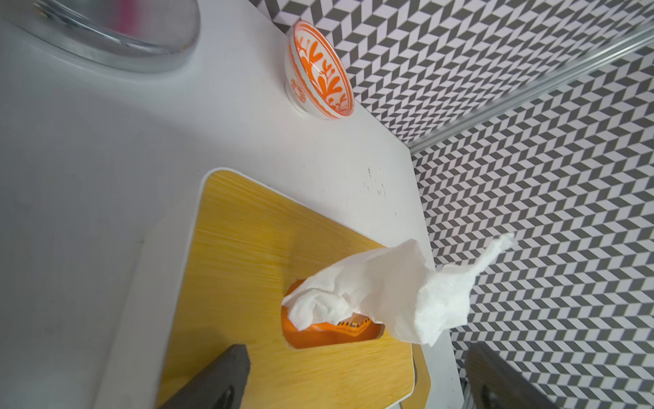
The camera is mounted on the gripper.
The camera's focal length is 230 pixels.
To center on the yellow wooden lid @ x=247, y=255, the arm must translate left.
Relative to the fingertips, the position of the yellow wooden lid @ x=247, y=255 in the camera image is higher.
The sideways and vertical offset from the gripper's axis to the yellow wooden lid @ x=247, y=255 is 5 centimeters to the left and 2 centimeters up.
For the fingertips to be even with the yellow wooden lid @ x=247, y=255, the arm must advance 3 centimeters.
